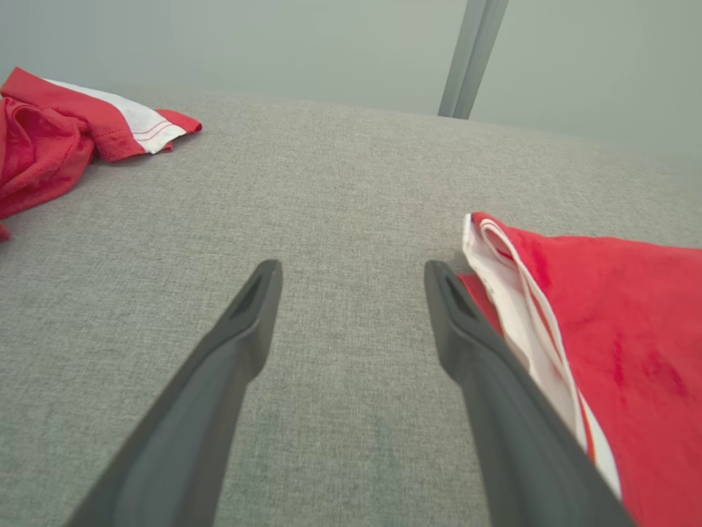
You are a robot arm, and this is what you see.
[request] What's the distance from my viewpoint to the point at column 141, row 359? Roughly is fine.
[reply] Estimated at 6 in.
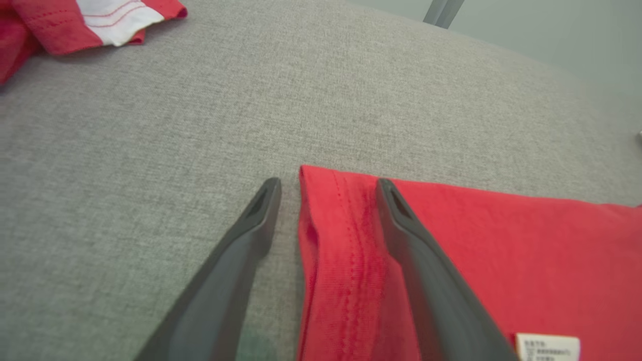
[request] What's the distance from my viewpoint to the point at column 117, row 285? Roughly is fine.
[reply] Estimated at 3 in.
